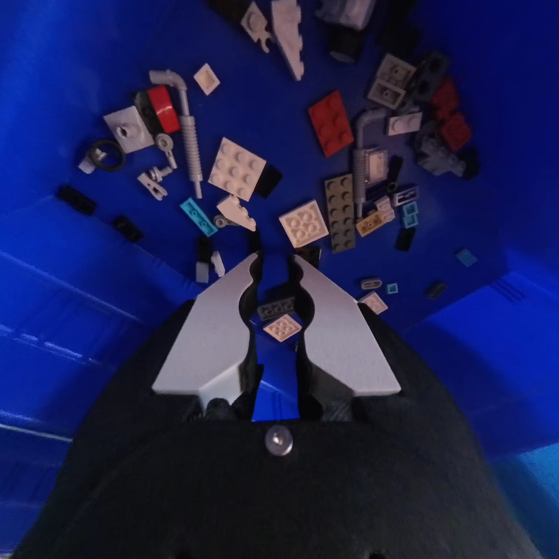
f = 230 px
(1) Find out if the point at column 21, row 286 is farther than 5 cm from the camera
Reply YES or NO.
Solution: YES
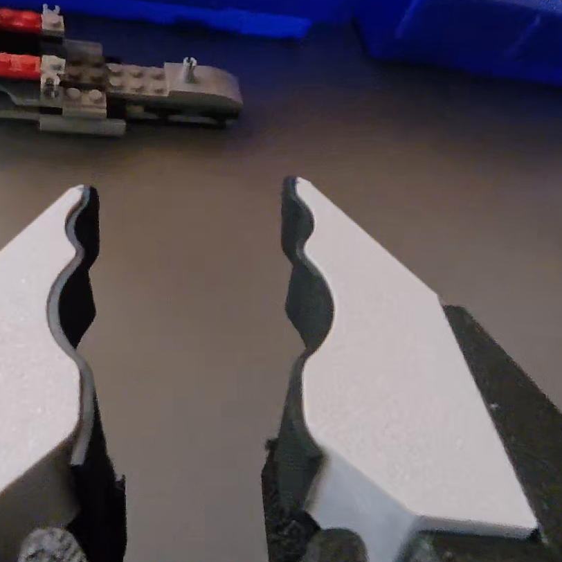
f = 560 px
(2) Find out if the point at column 264, row 433 is farther than 30 cm from the camera
Reply YES or NO.
Solution: NO
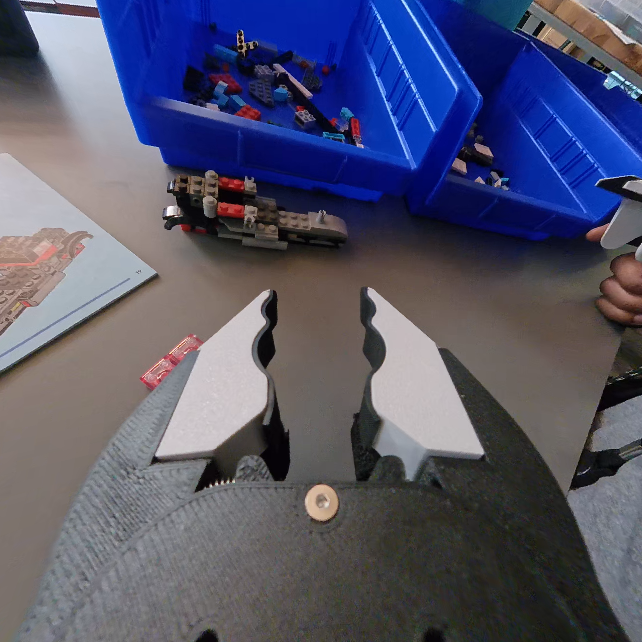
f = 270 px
(3) Find out if the point at column 82, row 267 is farther than 8 cm from the camera
Reply YES or NO.
Solution: YES
